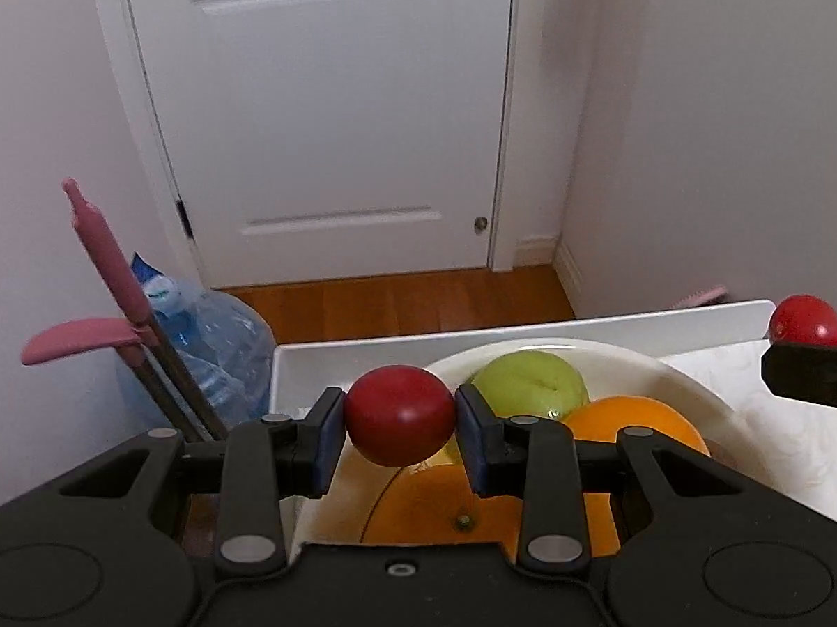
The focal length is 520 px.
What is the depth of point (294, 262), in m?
1.320
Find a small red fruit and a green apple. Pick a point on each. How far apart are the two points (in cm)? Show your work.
Small red fruit: at (399, 409), depth ≈ 13.5 cm
Green apple: at (531, 382), depth ≈ 18.8 cm
Offset in the image plane ≈ 4.8 cm
Depth offset = 18.8 − 13.5 = 5.3 cm
Straight-line distance = √(offset in the image plane² + depth offset²) = √(4.8² + 5.3²) = 7.2 cm
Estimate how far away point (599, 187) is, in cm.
108.1
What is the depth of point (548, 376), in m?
0.191
